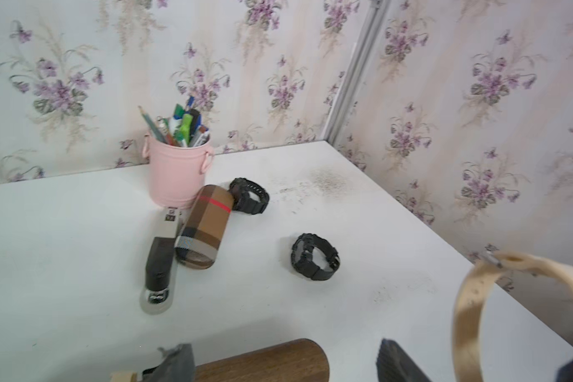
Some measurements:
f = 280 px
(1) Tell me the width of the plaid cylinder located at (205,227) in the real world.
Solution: 57 millimetres
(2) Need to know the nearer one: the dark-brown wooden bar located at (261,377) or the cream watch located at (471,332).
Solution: the cream watch
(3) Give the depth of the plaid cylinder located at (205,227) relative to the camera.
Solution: 418 millimetres
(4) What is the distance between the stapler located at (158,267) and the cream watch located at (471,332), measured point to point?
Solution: 304 millimetres
